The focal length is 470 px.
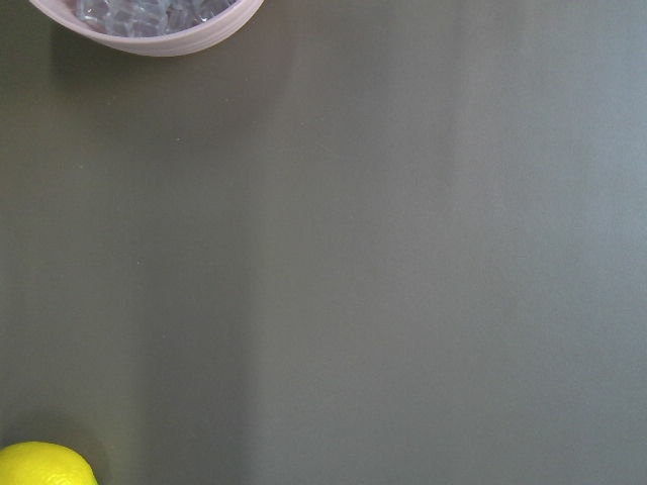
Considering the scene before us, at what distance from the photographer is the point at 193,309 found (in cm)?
38.5

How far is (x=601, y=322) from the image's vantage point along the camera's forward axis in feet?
1.26

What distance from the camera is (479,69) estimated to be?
15.13 inches

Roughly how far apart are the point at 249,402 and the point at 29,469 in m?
0.17

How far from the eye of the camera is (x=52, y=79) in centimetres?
38.6

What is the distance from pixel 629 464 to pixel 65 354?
18.67 inches

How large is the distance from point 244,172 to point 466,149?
184mm

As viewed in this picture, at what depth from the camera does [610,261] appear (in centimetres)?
38.4

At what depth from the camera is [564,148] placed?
0.38 m

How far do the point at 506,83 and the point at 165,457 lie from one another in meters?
0.42

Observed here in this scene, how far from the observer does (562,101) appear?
15.12 inches

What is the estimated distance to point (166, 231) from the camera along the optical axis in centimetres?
38.5

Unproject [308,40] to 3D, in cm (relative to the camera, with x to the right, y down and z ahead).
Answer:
(-1.3, -16.5, 38.5)

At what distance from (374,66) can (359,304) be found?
0.20 metres

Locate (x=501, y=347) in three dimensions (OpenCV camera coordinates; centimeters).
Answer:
(14.5, 8.7, 38.3)

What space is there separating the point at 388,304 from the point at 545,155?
178mm

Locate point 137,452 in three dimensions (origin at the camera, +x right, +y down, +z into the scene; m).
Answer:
(-0.154, 0.174, 0.385)

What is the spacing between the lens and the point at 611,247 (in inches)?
15.10
